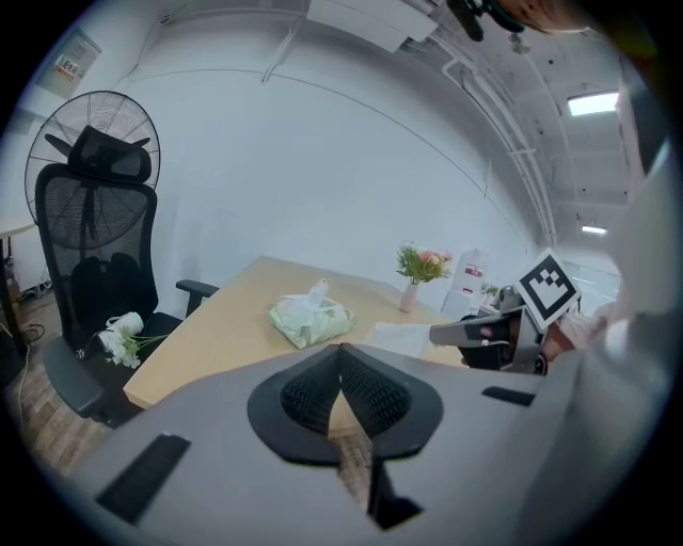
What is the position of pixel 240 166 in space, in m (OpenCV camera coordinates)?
(-0.636, -0.655, 0.835)

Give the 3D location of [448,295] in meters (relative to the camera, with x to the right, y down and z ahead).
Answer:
(1.214, 0.304, 1.584)

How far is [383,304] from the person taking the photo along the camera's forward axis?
68.4 cm

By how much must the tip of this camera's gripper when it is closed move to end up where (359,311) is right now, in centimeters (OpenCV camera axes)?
(5.7, 9.2, 41.6)

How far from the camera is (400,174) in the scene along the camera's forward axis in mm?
1159

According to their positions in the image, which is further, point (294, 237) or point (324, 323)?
point (294, 237)

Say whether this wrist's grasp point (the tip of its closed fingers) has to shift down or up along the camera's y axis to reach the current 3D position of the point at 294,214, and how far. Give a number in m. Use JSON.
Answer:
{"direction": "up", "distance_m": 0.406}

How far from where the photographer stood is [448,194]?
1.351 meters

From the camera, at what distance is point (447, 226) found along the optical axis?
55.72 inches

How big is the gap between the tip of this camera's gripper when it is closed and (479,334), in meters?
0.160

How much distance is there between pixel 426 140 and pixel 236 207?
171.0cm

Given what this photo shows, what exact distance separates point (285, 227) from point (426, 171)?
131.4cm

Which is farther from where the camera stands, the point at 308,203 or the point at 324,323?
the point at 308,203

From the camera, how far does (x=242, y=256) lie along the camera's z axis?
37.66 inches

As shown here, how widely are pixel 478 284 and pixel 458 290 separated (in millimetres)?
234

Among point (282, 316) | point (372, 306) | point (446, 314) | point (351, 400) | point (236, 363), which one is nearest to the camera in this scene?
point (351, 400)

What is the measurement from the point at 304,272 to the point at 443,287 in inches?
58.89

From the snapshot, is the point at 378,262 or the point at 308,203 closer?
the point at 308,203

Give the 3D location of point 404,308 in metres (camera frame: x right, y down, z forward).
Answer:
(0.282, 0.174, 0.659)

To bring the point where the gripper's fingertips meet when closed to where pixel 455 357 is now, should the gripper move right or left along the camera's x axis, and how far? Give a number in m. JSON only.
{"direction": "right", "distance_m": 0.307}

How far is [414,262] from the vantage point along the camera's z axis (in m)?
0.626

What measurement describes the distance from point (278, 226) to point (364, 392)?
3.462 ft

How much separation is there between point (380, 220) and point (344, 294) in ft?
2.506

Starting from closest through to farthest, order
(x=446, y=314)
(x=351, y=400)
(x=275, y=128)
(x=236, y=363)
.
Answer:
(x=351, y=400) → (x=236, y=363) → (x=275, y=128) → (x=446, y=314)

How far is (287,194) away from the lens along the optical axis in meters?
0.962

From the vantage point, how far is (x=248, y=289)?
43.0 cm

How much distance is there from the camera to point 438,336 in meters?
0.188
